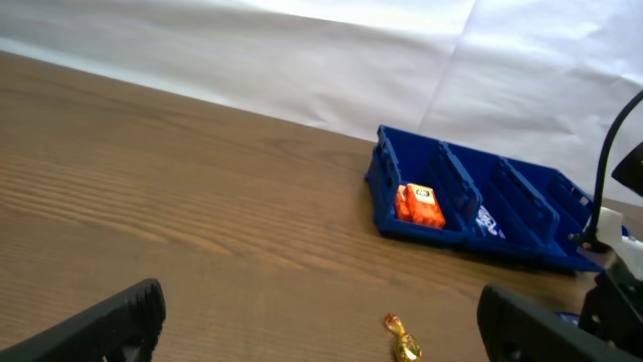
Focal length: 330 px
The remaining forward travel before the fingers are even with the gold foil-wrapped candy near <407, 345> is 11.1 cm.
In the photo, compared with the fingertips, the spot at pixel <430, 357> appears lower.
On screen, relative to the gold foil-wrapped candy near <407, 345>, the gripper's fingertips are higher.
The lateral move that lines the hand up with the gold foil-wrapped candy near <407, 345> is 6.9 cm right.
